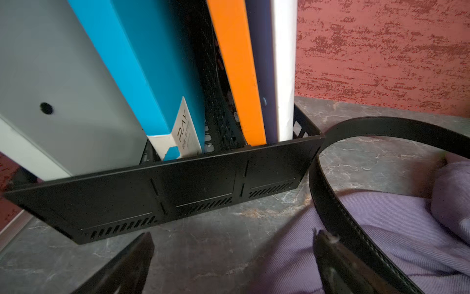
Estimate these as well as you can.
Is the separation between the black belt and the tool tip below 0.07 m?
A. No
B. Yes
Answer: A. No
